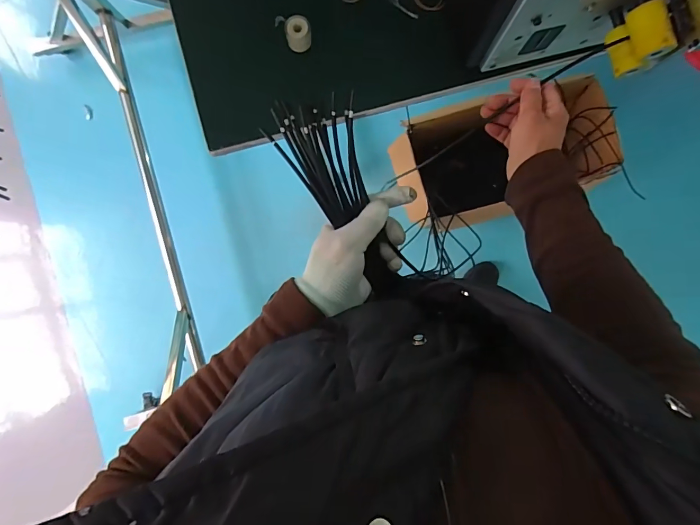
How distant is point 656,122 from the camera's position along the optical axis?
1.32 metres

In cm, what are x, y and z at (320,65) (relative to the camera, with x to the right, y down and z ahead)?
(-4.7, -32.6, 63.8)

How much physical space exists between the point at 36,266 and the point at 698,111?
2574 mm

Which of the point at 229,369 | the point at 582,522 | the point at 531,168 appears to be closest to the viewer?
the point at 582,522

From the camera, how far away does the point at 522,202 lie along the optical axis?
15.74 inches

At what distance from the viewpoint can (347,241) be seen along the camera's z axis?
0.34 m

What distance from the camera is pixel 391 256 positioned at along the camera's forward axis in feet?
1.28

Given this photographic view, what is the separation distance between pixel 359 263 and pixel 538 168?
8.15 inches

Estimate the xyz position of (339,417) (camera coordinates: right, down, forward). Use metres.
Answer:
(-0.003, 0.051, 0.137)

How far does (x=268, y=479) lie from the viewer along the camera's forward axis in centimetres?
11.9

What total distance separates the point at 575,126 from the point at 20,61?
1.86 m

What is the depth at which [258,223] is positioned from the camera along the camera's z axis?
50.43 inches

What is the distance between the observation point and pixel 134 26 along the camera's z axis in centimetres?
119.9

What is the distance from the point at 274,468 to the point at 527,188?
36.1 centimetres

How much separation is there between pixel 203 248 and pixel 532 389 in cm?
114.5

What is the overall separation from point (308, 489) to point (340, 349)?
0.12 metres

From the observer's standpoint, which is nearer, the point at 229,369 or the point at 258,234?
the point at 229,369

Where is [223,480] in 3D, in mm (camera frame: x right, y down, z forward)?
(-34, 58, 114)

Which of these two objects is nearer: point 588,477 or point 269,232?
point 588,477

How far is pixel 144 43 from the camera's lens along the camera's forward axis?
48.36 inches

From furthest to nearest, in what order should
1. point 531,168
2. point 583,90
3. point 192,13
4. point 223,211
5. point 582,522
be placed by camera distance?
1. point 223,211
2. point 583,90
3. point 192,13
4. point 531,168
5. point 582,522

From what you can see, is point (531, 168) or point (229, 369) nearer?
point (229, 369)

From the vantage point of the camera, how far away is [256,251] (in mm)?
1264
